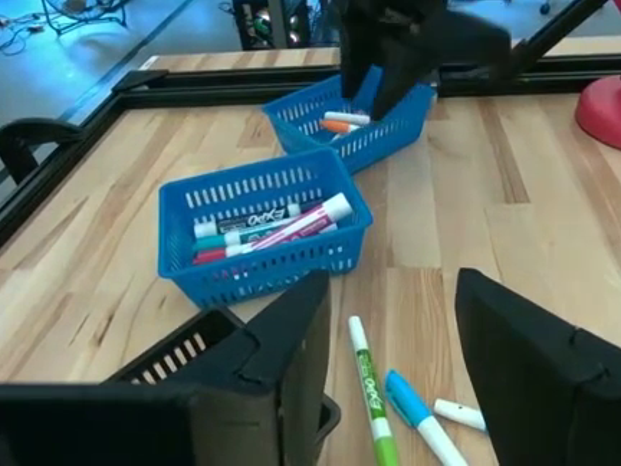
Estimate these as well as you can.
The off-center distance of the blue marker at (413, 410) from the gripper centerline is 0.025 meters right.
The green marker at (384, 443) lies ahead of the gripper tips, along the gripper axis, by 0.104 meters.
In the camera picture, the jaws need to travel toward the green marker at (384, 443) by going down.
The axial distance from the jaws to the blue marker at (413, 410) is 0.121 meters.
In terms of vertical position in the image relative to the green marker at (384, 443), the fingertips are further up.
